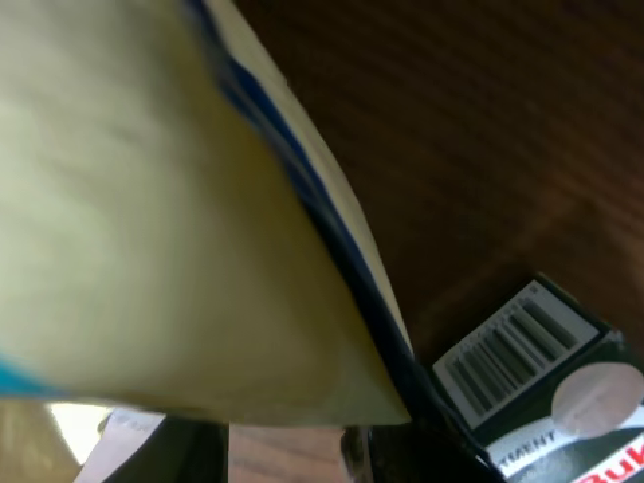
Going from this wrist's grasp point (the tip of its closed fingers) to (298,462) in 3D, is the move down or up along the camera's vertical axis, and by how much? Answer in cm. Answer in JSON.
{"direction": "down", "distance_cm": 2.8}

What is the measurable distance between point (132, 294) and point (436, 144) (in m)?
0.063

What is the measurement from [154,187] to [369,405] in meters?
0.047

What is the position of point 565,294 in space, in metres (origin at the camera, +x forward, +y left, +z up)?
(0.098, -0.052, -0.011)

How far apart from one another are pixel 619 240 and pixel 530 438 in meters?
0.051

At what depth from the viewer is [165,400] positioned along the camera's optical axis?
67 millimetres

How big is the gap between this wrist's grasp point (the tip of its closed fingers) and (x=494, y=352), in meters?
0.048

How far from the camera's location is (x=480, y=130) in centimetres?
8.8

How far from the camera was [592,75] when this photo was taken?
0.088 meters

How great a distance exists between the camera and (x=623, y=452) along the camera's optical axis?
88 millimetres

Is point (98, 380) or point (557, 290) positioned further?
point (557, 290)

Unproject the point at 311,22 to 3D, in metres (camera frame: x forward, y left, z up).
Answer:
(0.075, 0.002, 0.038)

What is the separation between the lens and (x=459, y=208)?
0.095 meters

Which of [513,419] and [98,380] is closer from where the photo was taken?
[98,380]

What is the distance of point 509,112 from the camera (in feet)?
0.288

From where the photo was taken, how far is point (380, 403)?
0.070 metres

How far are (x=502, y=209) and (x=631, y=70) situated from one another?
1.36 inches

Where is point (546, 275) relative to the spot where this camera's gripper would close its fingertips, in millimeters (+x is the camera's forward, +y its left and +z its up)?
(11, -61, 27)

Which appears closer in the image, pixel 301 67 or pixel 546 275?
pixel 301 67

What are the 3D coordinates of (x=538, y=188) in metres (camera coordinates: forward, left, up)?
(0.096, -0.046, 0.011)

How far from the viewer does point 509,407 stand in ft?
0.297

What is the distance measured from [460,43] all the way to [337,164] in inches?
1.24

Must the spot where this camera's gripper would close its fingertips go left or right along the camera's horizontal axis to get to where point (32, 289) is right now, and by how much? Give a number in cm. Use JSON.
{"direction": "left", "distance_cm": 3.2}

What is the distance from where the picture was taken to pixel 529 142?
0.091 m
